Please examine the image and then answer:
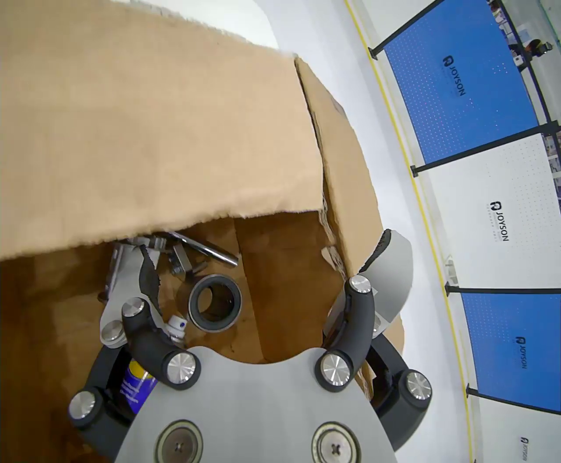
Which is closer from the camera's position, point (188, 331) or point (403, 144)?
point (188, 331)

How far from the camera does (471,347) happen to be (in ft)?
7.355

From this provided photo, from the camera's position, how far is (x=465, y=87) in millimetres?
1700

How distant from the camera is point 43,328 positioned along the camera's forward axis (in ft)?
0.592

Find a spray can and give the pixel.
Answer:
[137, 382]

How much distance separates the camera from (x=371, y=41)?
2185 mm

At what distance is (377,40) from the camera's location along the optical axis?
2.145 meters

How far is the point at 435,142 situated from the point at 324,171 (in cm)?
270.6

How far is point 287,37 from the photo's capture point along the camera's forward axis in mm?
1481

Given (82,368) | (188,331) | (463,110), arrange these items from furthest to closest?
(463,110) > (188,331) > (82,368)

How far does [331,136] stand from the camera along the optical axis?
180 mm

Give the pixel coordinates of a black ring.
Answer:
(214, 308)

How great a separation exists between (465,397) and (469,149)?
287.0cm

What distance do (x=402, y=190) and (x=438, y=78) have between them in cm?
116.0

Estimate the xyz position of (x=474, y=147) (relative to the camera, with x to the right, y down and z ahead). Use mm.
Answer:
(2023, -792, 1790)

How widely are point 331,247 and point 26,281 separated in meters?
0.261

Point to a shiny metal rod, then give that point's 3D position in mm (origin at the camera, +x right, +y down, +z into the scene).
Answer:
(205, 251), at (-69, 25, 252)

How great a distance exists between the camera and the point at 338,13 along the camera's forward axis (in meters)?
1.925

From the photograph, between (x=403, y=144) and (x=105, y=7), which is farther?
(x=403, y=144)

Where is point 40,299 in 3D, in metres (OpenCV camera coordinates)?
(-0.194, 0.060, 0.182)
